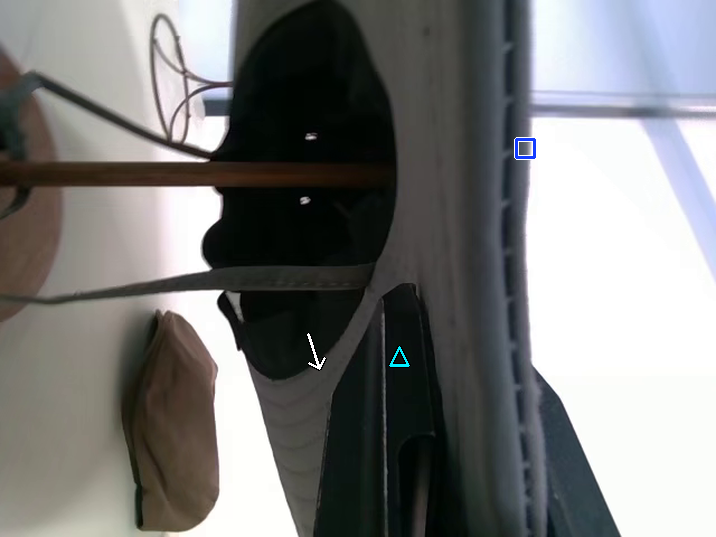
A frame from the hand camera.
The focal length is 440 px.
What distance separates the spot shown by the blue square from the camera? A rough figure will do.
6cm
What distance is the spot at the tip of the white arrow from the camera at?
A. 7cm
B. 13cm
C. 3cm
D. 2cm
B
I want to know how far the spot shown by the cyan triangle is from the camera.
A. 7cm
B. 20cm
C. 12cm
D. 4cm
A
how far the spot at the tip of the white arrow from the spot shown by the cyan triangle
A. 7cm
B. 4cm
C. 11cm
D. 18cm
A
